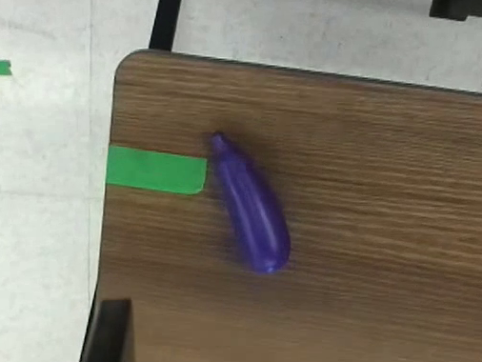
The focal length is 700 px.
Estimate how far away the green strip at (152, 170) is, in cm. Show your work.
Real size ~ 6.2 cm
Edge pixels: (106, 165), (206, 177)
Size in pixels = sqrt((206 - 106)**2 + (177 - 165)**2) = 101 px
Distance = focal length * real size / size in pixels = 700 * 6.2 / 101 = 43.0 cm
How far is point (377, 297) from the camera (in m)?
0.456
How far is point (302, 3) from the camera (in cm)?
103.5
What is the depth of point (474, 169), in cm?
41.9
